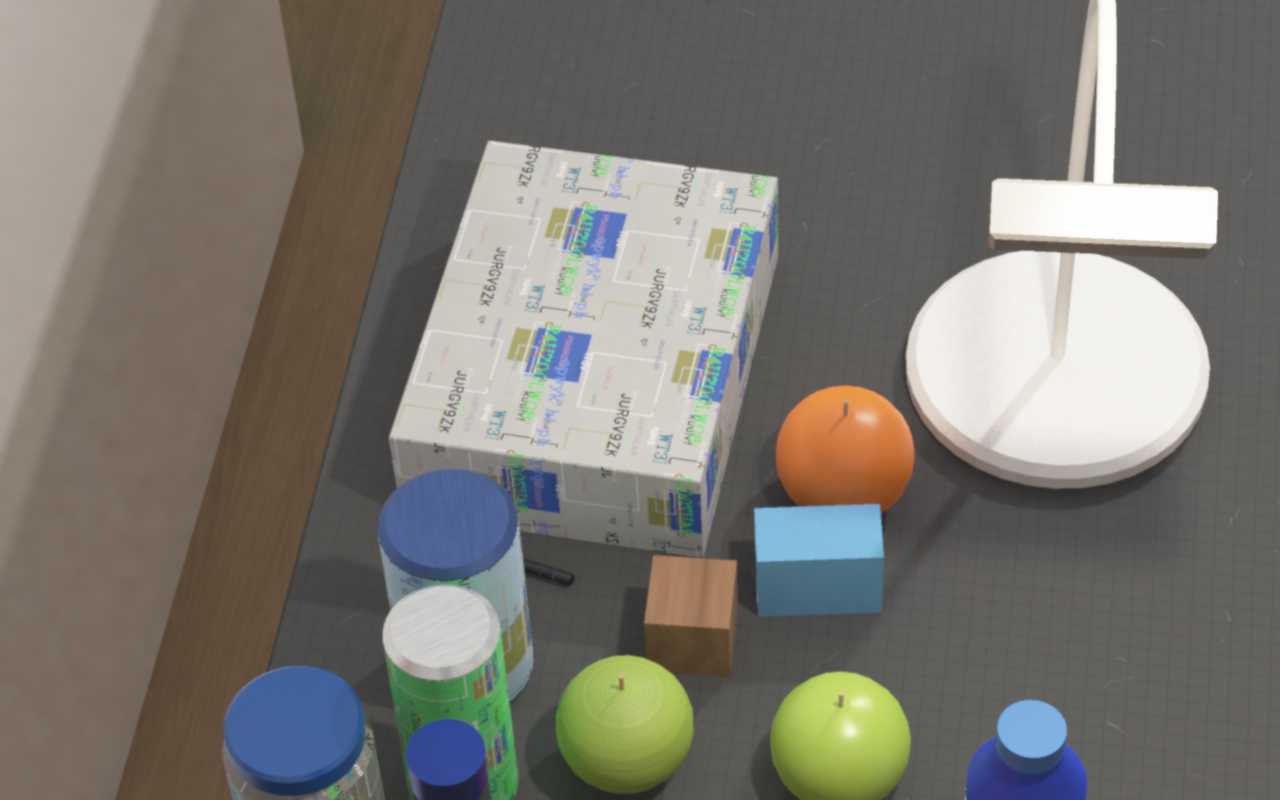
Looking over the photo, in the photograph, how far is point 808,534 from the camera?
1596 millimetres

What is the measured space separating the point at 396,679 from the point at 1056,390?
416mm

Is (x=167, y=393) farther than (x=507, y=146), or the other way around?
(x=167, y=393)

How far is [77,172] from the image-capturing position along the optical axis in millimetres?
2391

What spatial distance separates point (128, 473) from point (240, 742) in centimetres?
116.6

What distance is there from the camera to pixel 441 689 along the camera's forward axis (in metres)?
1.453

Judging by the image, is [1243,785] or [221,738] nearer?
[1243,785]

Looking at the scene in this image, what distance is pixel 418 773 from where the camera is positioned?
121.3cm

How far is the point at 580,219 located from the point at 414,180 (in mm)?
149

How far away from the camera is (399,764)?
61.98 inches

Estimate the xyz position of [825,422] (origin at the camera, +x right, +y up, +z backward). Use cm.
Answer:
(9.3, -1.1, -161.9)

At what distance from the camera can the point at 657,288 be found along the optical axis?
1680mm

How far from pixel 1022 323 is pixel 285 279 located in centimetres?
139.2

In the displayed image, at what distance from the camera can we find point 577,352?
1.654m

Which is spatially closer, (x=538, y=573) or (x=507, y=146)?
(x=538, y=573)

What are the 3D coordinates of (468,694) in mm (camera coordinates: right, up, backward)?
(-77, -133, -1461)

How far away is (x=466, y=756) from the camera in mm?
1217
